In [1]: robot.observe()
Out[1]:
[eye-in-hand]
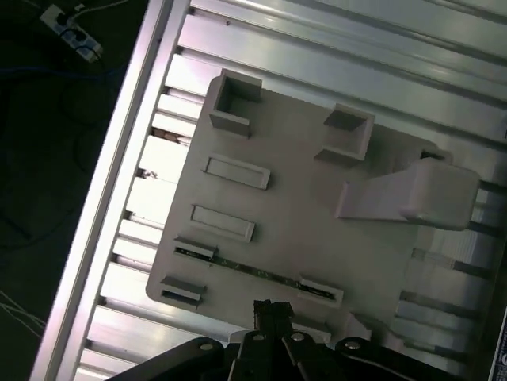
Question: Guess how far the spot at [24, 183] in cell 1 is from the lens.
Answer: 108.5 cm

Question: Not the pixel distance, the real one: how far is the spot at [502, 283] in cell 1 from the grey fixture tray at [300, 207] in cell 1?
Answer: 18.6 cm

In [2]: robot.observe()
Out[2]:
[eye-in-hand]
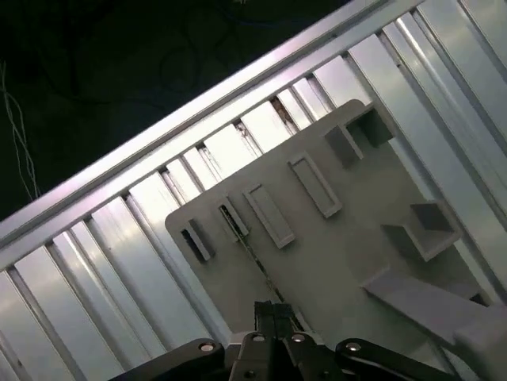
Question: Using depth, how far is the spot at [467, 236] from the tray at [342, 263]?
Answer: 12.2 cm

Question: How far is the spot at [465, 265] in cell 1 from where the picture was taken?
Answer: 28.6 cm

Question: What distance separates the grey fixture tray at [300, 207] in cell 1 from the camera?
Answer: 27.8 cm

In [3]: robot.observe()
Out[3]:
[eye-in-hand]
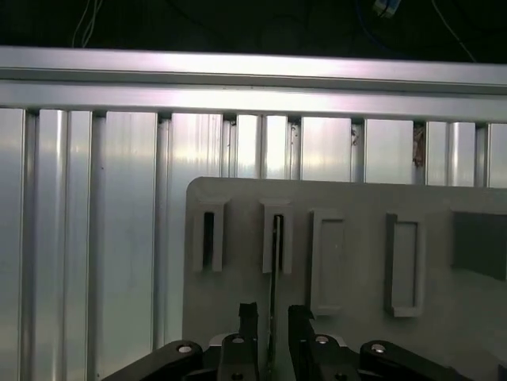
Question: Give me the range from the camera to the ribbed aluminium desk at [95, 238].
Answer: 19.1 cm

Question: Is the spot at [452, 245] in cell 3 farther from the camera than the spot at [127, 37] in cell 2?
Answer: No

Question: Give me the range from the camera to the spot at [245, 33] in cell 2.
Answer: 111.1 cm

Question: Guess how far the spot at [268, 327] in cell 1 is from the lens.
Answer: 12.9 cm

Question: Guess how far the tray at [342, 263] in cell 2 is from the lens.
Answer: 27.5 cm

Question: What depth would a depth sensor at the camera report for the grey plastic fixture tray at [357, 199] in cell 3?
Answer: 18.6 cm

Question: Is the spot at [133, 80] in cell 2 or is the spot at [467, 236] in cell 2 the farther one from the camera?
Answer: The spot at [133, 80] in cell 2

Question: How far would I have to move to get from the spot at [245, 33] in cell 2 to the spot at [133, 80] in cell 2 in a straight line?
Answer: 42.8 cm

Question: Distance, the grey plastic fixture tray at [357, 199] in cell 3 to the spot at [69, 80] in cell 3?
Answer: 18.9 cm

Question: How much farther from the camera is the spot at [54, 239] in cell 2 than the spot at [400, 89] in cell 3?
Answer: 8.1 cm

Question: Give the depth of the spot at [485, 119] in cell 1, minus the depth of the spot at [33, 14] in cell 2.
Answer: -81.6 cm

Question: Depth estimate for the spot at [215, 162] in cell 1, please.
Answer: 26.9 cm

